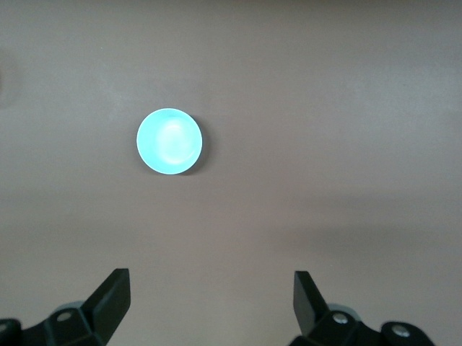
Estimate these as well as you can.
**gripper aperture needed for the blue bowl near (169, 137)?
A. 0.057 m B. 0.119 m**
B

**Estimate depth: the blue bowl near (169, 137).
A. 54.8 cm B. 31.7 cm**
A

